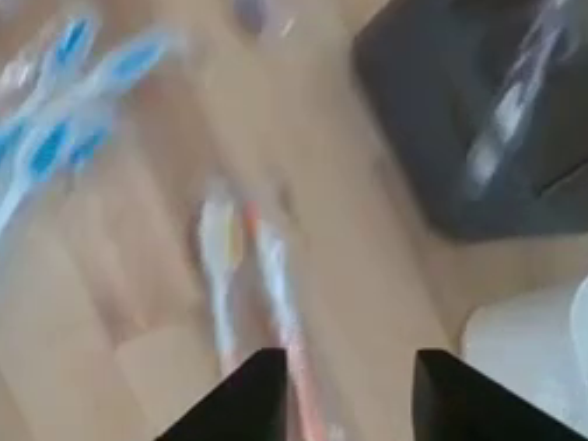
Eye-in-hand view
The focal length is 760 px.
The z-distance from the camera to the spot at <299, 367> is 34 centimetres.
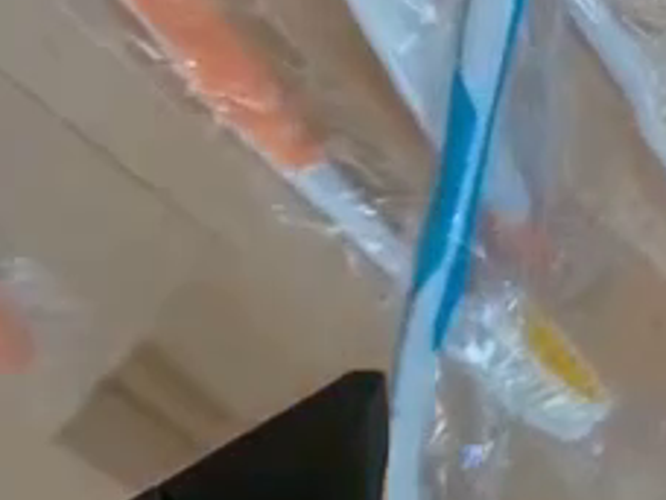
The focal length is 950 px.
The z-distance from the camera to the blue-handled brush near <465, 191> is 14 centimetres.
